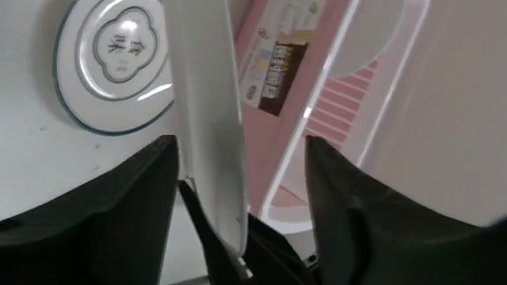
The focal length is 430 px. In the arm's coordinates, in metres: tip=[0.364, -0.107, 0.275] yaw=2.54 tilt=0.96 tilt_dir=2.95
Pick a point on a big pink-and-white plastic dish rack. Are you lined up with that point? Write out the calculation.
Big pink-and-white plastic dish rack: at (337, 9)
Spot straight below the gripper: (232, 141)
Error right in the image ~ 0.327 m
Error up in the image ~ -0.079 m, after correcting for the viewing angle (in raw pixels, the point is above the landing spot)
Image right, in the arm's axes = (cos(yaw), sin(yaw)) = (cos(2.54), sin(2.54)) = (-0.824, 0.566)
Image up, in the arm's axes = (-sin(yaw), cos(yaw)) = (-0.566, -0.824)
Move = error right * image right + error up * image up = 0.327 * (-0.824, 0.566) + (-0.079) * (-0.566, -0.824) = (-0.225, 0.250) m
New position = tip + move = (0.364, -0.107) + (-0.225, 0.250) = (0.139, 0.143) m
Distance to move = sqrt((-0.225)**2 + 0.250**2) = 0.336 m
Lined up (within 0.02 m)? 0.336 >= 0.02, so no
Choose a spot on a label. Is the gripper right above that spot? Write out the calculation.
Label: at (287, 25)
Spot straight below the gripper: (232, 141)
Error right in the image ~ 0.320 m
Error up in the image ~ -0.111 m, after correcting for the viewing angle (in raw pixels, the point is above the landing spot)
Image right, in the arm's axes = (cos(yaw), sin(yaw)) = (cos(2.54), sin(2.54)) = (-0.824, 0.566)
Image up, in the arm's axes = (-sin(yaw), cos(yaw)) = (-0.566, -0.824)
Move = error right * image right + error up * image up = 0.320 * (-0.824, 0.566) + (-0.111) * (-0.566, -0.824) = (-0.201, 0.273) m
New position = tip + move = (0.364, -0.107) + (-0.201, 0.273) = (0.163, 0.166) m
Distance to move = sqrt((-0.201)**2 + 0.273**2) = 0.339 m
Lined up (within 0.02 m)? 0.339 >= 0.02, so no
